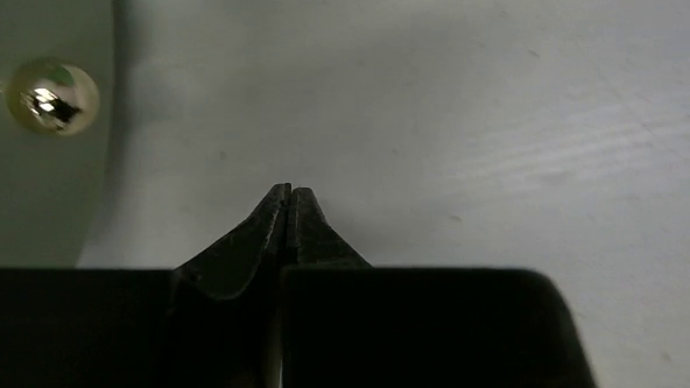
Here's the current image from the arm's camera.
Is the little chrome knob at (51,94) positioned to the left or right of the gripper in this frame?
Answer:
Left.
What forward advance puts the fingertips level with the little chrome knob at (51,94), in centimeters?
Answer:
1.8 cm.
